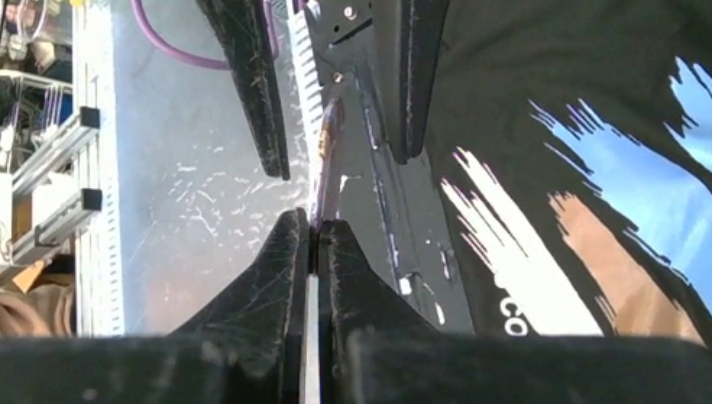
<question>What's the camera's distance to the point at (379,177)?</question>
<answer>That's 47.3 cm.</answer>
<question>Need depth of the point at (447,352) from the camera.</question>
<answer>3.5 cm from the camera.</answer>
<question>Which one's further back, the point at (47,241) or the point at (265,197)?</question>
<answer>The point at (47,241), it's more distant.</answer>
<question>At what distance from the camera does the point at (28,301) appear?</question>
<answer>Somewhere near 95.5 cm.</answer>
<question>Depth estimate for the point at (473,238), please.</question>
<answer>Somewhere near 40.6 cm.</answer>
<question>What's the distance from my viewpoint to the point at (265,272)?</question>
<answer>Roughly 10.1 cm from the viewpoint.</answer>
